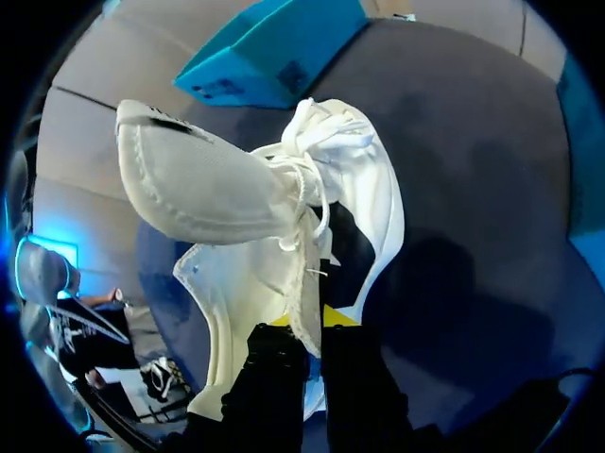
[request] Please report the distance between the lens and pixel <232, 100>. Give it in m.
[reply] 0.309 m
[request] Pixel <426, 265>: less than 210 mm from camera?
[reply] yes
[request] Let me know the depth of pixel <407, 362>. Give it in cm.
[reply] 14.9 cm
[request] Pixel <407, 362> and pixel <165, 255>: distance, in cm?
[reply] 52.9 cm
